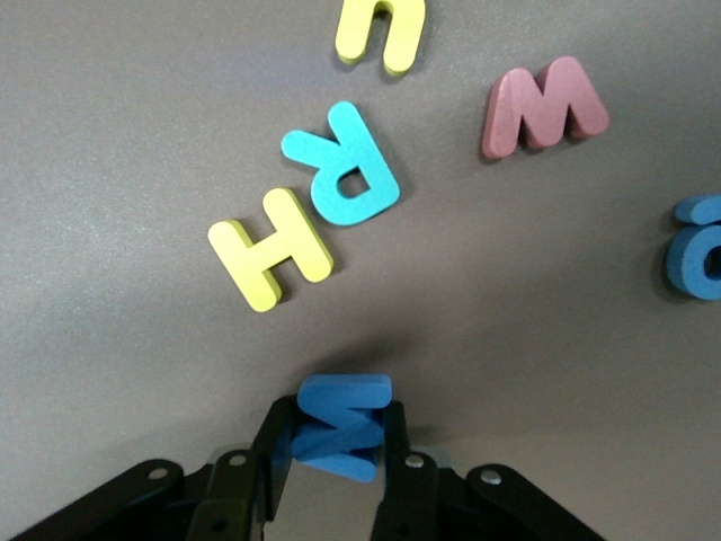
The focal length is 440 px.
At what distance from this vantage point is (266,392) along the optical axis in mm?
154

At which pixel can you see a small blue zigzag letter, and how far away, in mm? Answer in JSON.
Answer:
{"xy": [344, 419], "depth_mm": 146}

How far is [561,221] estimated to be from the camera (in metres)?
0.141

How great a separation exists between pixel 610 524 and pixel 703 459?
1.63 inches

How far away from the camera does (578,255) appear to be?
0.143 meters

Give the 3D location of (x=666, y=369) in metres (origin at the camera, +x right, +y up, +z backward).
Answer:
(0.105, -0.033, -0.151)

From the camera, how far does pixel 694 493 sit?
161 millimetres

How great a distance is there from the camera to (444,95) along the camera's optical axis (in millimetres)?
133

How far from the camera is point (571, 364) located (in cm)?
15.1

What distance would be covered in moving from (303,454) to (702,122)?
167mm

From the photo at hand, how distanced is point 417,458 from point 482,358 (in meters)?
0.047

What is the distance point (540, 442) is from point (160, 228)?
5.96 inches

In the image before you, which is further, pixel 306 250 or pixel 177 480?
pixel 306 250

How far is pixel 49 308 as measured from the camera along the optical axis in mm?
148

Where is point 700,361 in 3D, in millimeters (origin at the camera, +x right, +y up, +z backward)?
(117, -30, -150)

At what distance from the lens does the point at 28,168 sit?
138 mm

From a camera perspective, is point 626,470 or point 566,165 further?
point 626,470

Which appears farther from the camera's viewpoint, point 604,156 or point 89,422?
point 89,422
